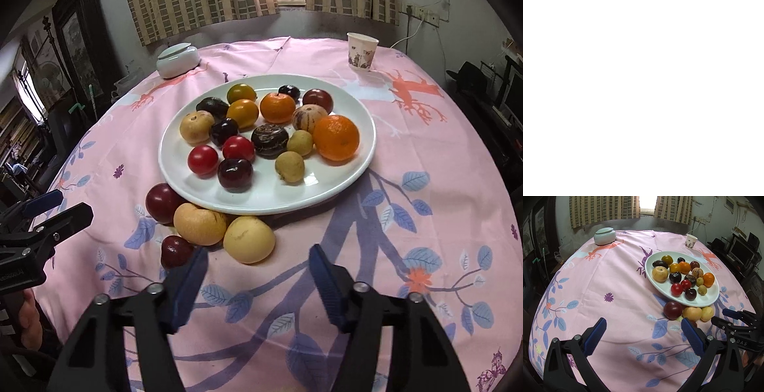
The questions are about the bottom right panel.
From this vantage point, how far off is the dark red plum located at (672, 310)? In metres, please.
It's about 0.175 metres away.
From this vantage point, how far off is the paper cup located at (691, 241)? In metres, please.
It's about 0.425 metres away.
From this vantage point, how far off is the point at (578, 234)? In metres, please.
It's about 0.882 metres away.
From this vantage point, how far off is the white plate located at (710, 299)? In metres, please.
It's about 0.214 metres away.
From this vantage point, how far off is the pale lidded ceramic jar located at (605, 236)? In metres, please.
It's about 0.412 metres away.
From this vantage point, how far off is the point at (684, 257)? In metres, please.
It's about 0.339 metres away.
